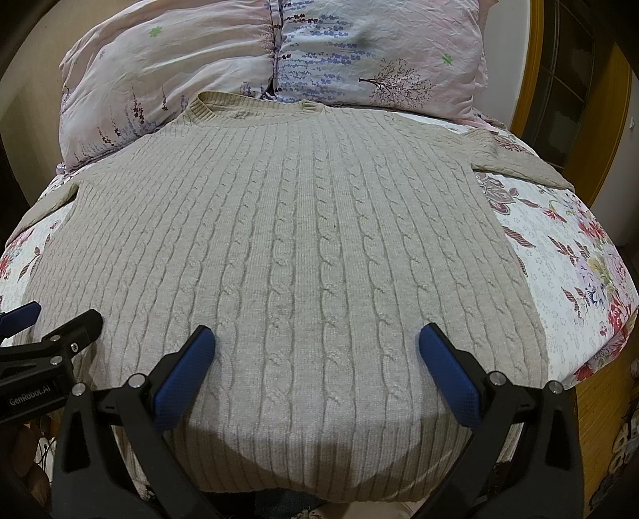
Next: depth of the surface at column 511, row 211 minus depth of the surface at column 428, row 323. Use cm. Answer in a sentence. The depth of the surface at column 511, row 211 minus the depth of the surface at column 428, row 323 comes out to 7.6 centimetres.
How far from the camera would you say the surface at column 397, row 387 is, in cm? Answer in a sentence. The distance from the camera to the surface at column 397, row 387 is 9.4 centimetres.
is the surface at column 388, row 175 more distant from the lens than the surface at column 356, row 332
(Y/N) Y
Can you tell how far the surface at column 511, row 288 is from the camera, in cm? Answer in a sentence. From the lens, the surface at column 511, row 288 is about 12.5 centimetres away.
Estimate, in the real 3D scene, the distance from the surface at column 511, row 288 to the surface at column 428, row 323. Use cm. Answer in a sentence. The estimated distance from the surface at column 428, row 323 to the surface at column 511, row 288 is 7.3 centimetres.
Find the depth of the surface at column 128, row 367. Use cm. Answer in a sentence. From the viewpoint of this photo, the surface at column 128, row 367 is 9.0 centimetres away.
How far is the surface at column 388, row 175 from the surface at column 397, row 387, in cm? Answer in a sentence. Between the surface at column 388, row 175 and the surface at column 397, row 387, the distance is 17.3 centimetres.
Using depth, how far is the surface at column 511, row 211 from the surface at column 356, row 332, in cm? Answer in a sentence. The surface at column 356, row 332 lies at a distance from the surface at column 511, row 211 of about 21.2 centimetres.
